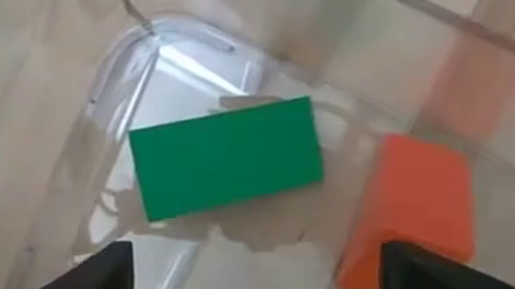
Toward the bin @ (169, 45), the orange-red block @ (409, 212) must move in the image in this vertical direction: up.
Left/right direction to push the bin @ (169, 45) to the orange-red block @ (409, 212): right.
For the orange-red block @ (409, 212) to get to the green block @ (225, 156), it must be dragged across the image to the left.
the on-screen vertical direction for getting the green block @ (225, 156) to the bin @ (169, 45) is up
